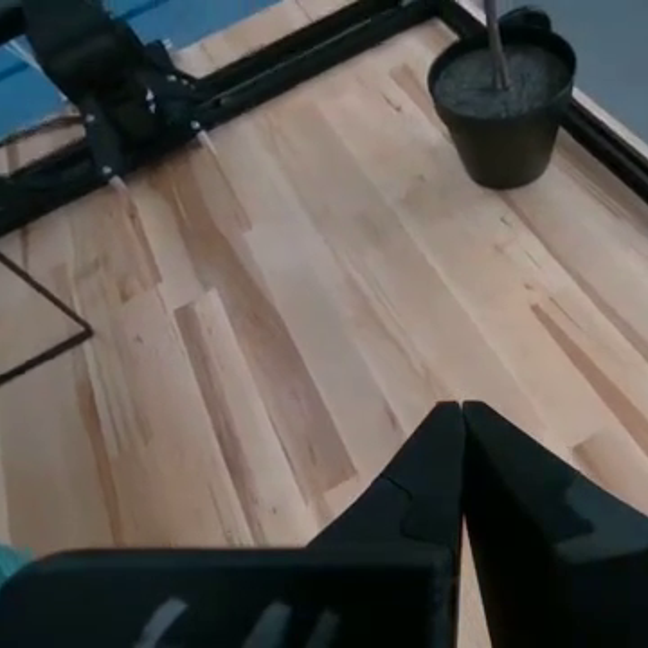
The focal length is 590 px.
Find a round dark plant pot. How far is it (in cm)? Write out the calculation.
Location: (501, 123)
Edge pixels: (447, 127), (574, 85)
Span in the image = sqrt((574 - 447)^2 + (127 - 85)^2) = 134 px
Real span: about 10.7 cm
Depth = focal length * real span / span in the image = 590 * 10.7 / 134 = 47.1 cm
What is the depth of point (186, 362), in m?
0.519
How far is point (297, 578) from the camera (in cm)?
3.5
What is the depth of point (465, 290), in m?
0.503
